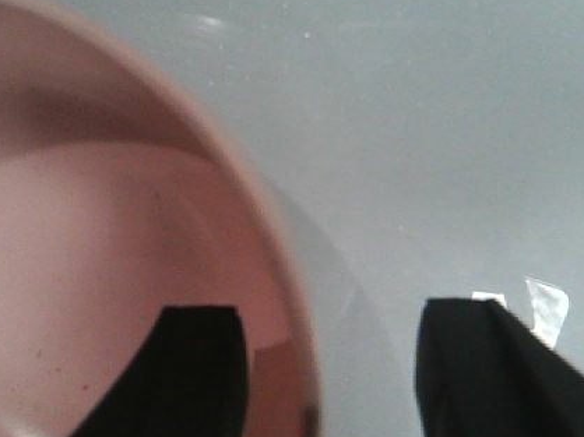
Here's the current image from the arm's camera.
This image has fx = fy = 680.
[INFO] real distance the spot at column 400, row 295 to the spot at column 394, row 90: 5.2 centimetres
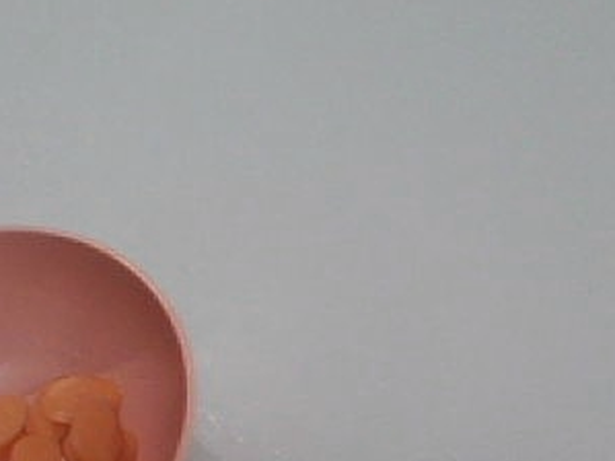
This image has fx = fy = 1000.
[INFO] real distance the spot at column 517, row 404 to the spot at column 278, row 287: 9.5 centimetres
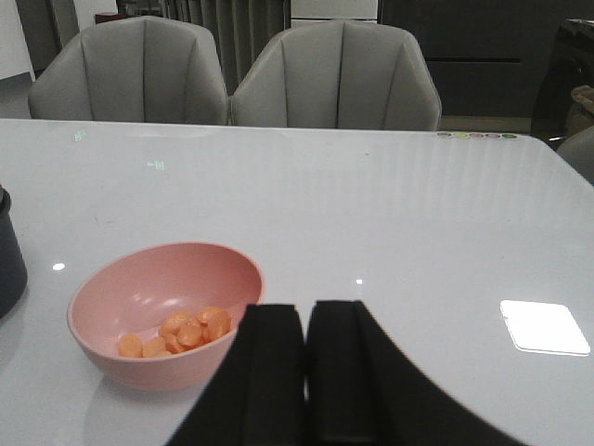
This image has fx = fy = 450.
[INFO] real distance the spot at column 293, row 140 to the spot at column 362, row 88: 34.2 centimetres
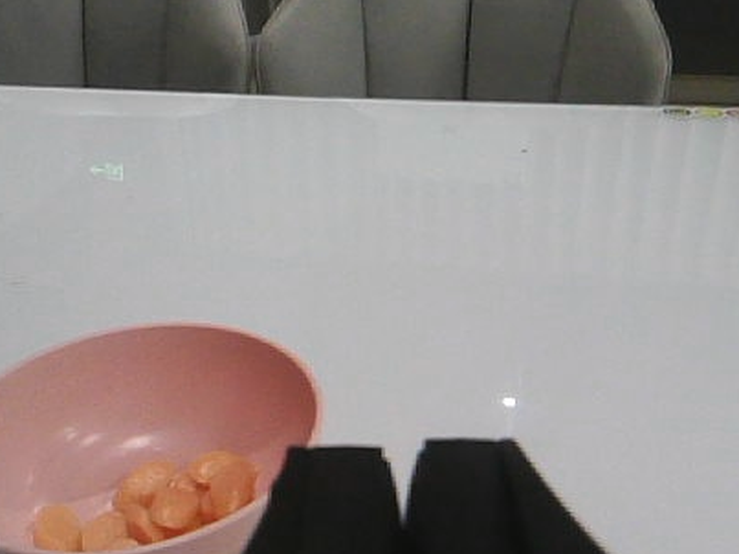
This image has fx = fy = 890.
[INFO] real distance the spot at column 43, row 43 to the spot at column 409, row 439: 91.9 centimetres
